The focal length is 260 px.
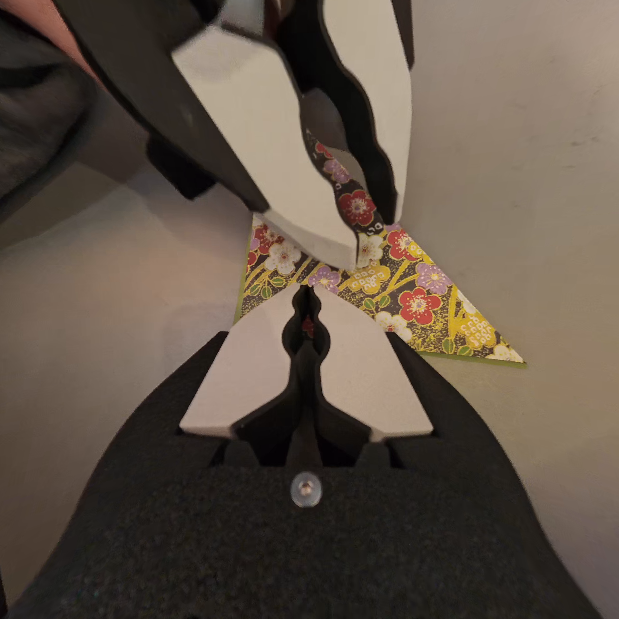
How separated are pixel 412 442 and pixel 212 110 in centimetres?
9.6

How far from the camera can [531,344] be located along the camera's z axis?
13.3 centimetres

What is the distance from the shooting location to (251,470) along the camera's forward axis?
52 mm

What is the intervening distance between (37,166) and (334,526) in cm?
25.1

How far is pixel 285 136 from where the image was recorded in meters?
0.078

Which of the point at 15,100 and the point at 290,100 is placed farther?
the point at 15,100

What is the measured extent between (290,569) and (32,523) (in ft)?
0.625

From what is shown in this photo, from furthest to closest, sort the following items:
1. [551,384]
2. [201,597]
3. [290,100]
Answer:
[551,384] > [290,100] > [201,597]

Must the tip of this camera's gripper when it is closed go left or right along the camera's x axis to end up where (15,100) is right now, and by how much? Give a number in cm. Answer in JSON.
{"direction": "left", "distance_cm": 15.3}

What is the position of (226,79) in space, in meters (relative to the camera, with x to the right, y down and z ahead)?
(-0.021, -0.058, 0.066)

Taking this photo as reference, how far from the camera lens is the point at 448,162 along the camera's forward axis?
0.152 metres

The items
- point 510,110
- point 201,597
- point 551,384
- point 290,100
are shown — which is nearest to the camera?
point 201,597

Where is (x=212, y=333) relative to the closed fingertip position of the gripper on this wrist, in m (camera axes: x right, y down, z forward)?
(-0.054, 0.024, 0.005)

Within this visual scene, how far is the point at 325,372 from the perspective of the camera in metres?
0.078

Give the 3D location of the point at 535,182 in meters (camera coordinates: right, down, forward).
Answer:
(0.127, -0.071, 0.146)

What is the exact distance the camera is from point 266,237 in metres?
0.154

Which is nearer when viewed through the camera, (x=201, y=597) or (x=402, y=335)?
(x=201, y=597)

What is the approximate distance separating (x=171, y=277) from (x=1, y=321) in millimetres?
110

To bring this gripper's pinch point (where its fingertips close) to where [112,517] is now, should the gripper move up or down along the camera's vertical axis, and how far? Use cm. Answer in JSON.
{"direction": "down", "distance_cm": 4.9}

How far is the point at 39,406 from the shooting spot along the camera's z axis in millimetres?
149

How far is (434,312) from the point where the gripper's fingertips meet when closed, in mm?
68

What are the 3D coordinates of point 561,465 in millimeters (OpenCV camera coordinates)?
(120, 74, 123)

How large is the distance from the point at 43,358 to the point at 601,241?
31.9 cm

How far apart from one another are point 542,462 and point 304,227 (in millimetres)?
156

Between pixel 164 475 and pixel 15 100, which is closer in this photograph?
pixel 164 475

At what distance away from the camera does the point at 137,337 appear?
151 millimetres

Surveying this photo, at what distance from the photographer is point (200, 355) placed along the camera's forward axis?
83mm
